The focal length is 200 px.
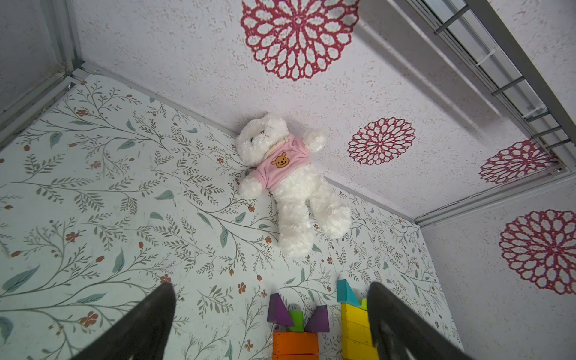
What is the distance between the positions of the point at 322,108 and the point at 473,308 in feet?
2.52

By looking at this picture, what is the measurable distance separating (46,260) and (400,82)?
65.3 centimetres

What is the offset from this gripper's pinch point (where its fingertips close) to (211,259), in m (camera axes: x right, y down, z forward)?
(-0.110, 0.082, 0.257)

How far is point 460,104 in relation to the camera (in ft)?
1.50

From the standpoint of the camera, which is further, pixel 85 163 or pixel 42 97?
pixel 42 97

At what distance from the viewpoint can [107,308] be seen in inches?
10.31

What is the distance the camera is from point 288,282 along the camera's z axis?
1.317ft

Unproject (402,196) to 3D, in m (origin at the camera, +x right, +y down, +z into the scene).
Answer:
(0.462, 0.062, 0.725)

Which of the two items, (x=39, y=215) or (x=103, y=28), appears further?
(x=103, y=28)

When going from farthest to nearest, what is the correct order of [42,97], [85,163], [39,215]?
[42,97] > [85,163] > [39,215]

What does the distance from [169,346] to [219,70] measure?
18.35 inches

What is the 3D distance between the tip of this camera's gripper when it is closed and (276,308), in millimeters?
295

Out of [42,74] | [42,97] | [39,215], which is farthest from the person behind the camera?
[42,74]

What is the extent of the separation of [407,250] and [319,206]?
1.422 feet

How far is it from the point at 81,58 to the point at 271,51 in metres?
0.41

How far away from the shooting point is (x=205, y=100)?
0.49 metres

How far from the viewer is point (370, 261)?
54.1 centimetres

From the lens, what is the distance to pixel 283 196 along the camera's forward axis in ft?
1.45

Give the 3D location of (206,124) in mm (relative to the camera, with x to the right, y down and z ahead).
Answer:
(-165, -122, 488)

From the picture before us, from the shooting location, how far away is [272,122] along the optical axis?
0.46 m

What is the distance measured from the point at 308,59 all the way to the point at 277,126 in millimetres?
140

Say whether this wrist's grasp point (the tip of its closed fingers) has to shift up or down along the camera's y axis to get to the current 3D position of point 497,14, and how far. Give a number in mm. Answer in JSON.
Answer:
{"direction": "up", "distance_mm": 222}

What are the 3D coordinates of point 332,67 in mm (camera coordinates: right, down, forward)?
(120, -214, 416)

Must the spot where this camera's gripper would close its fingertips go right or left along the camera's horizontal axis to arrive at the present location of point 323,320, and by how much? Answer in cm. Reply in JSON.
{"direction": "right", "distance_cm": 9.1}

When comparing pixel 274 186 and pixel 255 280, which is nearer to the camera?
pixel 255 280

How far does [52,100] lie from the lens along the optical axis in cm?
36.4

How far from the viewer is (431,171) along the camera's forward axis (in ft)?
2.03
